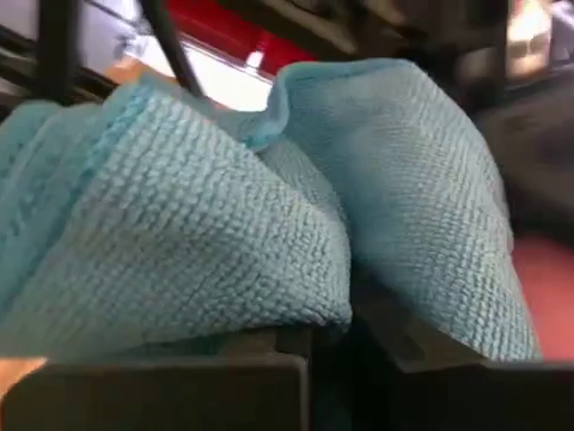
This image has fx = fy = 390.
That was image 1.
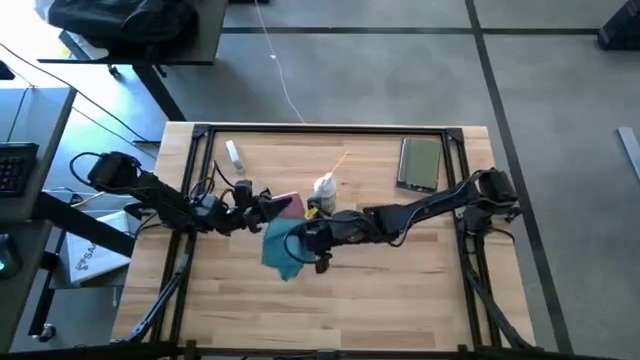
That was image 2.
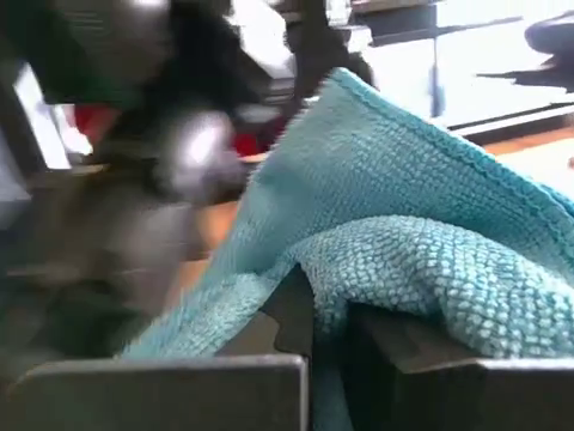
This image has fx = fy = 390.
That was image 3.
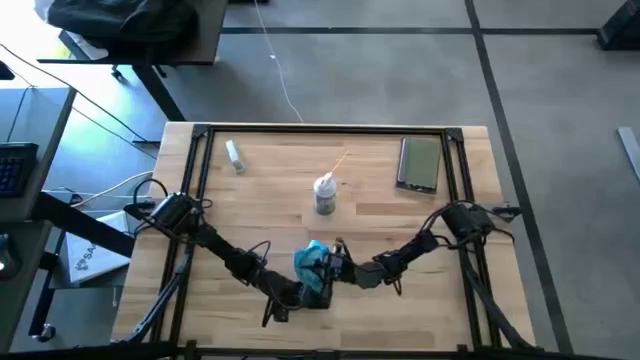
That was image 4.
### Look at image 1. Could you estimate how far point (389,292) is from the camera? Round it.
3 inches

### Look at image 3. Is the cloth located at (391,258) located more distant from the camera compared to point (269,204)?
no

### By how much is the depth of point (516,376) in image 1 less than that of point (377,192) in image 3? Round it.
2 inches

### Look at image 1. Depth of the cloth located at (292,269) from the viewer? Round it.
3 inches

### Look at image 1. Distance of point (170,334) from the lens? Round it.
3 inches

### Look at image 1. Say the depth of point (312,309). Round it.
3 inches

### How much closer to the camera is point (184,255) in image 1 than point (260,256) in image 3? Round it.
1 inch

